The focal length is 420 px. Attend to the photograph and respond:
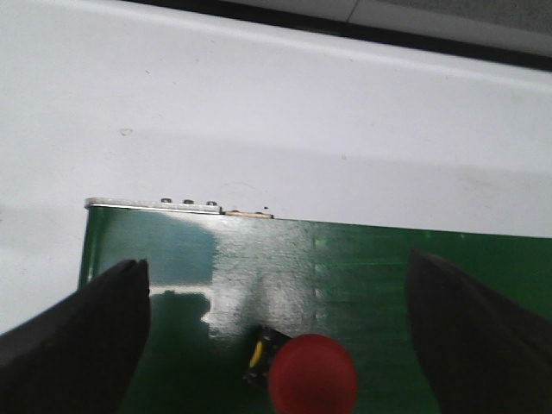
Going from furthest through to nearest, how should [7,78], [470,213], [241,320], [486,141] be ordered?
[486,141], [470,213], [7,78], [241,320]

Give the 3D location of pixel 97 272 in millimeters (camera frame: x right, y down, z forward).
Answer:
(-99, 47, 234)

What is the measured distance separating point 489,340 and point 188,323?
0.194 m

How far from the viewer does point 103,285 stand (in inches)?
3.56

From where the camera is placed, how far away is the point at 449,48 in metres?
0.415

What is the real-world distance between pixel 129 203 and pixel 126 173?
0.080 meters

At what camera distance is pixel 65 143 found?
322 mm

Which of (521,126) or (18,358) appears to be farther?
(521,126)

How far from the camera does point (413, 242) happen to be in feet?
0.922

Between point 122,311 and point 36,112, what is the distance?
28.6 cm

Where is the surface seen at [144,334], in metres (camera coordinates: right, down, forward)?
(-0.033, 0.037, 0.108)

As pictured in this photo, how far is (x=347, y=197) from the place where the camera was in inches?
14.00

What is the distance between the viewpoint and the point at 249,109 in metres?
0.361

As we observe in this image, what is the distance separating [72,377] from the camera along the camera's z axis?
7.5 centimetres

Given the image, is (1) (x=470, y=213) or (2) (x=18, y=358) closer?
(2) (x=18, y=358)

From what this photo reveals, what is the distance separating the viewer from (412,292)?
4.40 inches

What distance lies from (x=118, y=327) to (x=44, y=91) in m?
0.297

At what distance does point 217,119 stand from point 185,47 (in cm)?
7.1

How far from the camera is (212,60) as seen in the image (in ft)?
1.202

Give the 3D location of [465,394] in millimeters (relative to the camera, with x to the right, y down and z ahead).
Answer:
(38, 41, 86)

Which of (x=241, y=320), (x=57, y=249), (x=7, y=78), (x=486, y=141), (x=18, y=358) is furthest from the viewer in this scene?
(x=486, y=141)

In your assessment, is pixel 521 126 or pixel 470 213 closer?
pixel 470 213

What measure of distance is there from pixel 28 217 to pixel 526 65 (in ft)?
1.541
